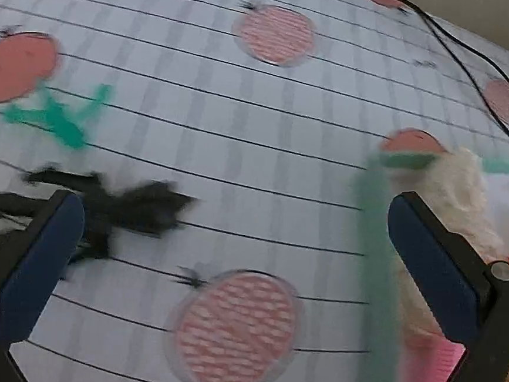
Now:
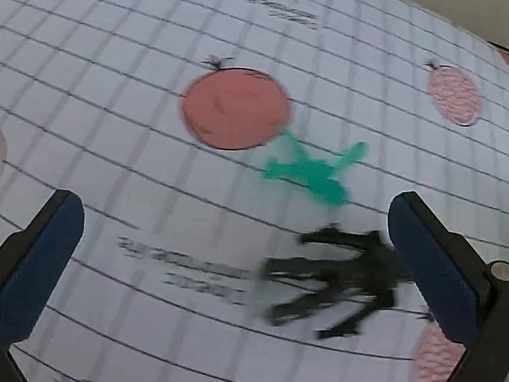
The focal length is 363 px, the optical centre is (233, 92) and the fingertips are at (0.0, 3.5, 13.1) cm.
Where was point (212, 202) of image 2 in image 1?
out of view
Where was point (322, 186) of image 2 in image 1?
[62, 129]
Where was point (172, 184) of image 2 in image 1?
out of view
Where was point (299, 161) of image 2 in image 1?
[47, 107]
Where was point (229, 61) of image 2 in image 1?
[17, 28]
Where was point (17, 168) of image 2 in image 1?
out of view
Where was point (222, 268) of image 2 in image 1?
out of view
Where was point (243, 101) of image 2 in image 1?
[18, 60]
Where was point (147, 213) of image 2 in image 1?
out of view
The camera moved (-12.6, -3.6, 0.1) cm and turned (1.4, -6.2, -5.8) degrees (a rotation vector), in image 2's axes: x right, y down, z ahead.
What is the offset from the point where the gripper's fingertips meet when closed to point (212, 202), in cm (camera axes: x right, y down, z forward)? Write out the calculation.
Match in image 1: out of view, so can't triangulate
Depth by eye ≈ 18.6 cm
Right of the camera ≈ -1.1 cm
Down from the camera ≈ 5.9 cm
Offset = (right, down, depth) - fingertips = (-1.1, 5.9, 18.6) - (0.0, 3.5, 13.1) = (-1.1, 2.4, 5.5) cm
Between the fingers? no
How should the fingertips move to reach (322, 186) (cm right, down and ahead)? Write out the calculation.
Match in image 1: (62, 129)
Lens distortion: too large to triangulate
Depth by eye ≈ 19.5 cm
Right of the camera ≈ 5.0 cm
Down from the camera ≈ 5.3 cm
Offset = (right, down, depth) - fingertips = (5.0, 5.3, 19.5) - (0.0, 3.5, 13.1) = (5.0, 1.8, 6.4) cm
Between the fingers? no
